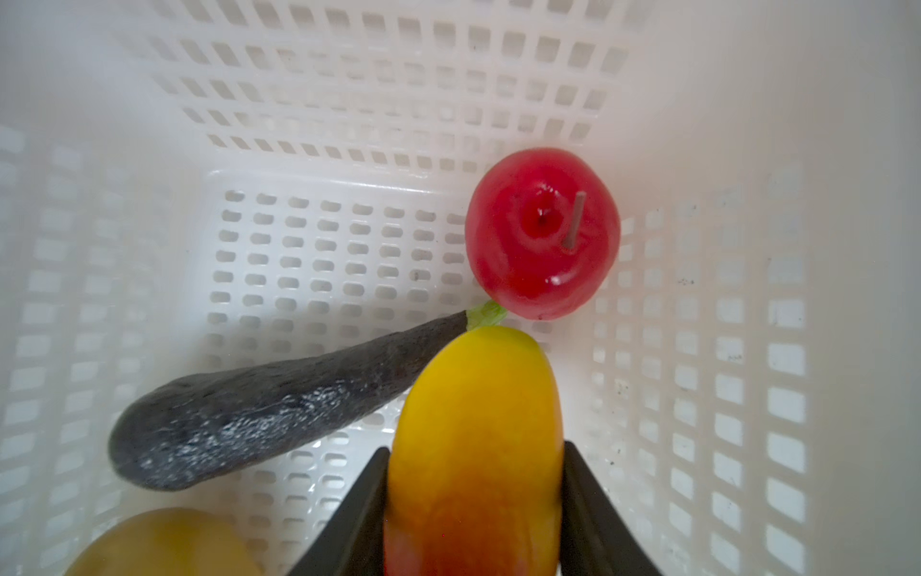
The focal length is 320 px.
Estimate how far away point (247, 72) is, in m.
0.111
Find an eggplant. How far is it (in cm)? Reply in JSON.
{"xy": [212, 423], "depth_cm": 11.7}
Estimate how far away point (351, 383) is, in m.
0.126
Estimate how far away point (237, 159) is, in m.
0.152
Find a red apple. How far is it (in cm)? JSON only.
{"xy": [542, 243], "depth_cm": 11.3}
